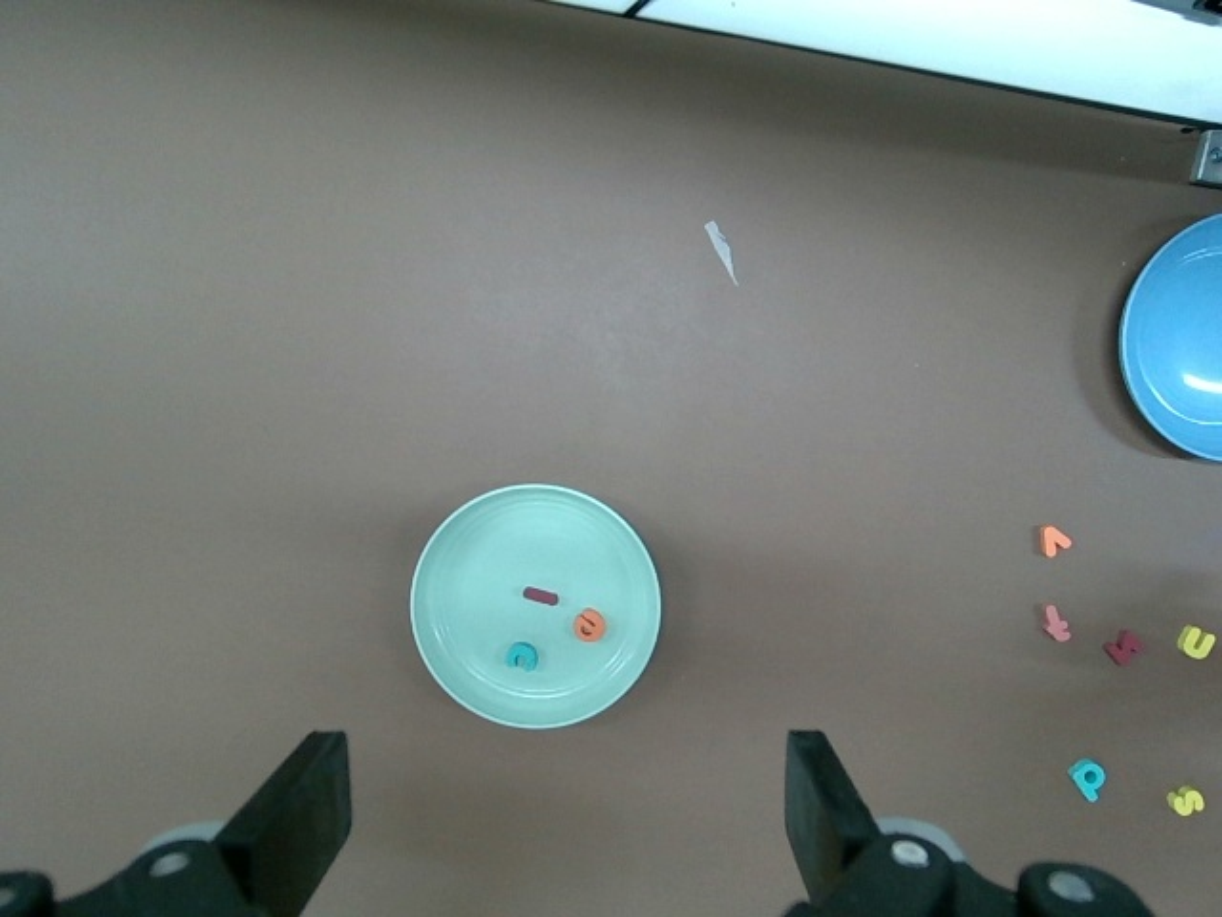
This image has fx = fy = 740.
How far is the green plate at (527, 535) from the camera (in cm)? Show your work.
Actual size ≈ 19.7 cm
Opposite edges: (411, 606), (659, 606)
Size in the image = 659 - 411 = 248 px
Depth = focal length · actual size / size in the image = 740 · 19.7 / 248 = 58.8 cm
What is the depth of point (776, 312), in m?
0.59
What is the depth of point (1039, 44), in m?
0.50
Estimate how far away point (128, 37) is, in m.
0.57
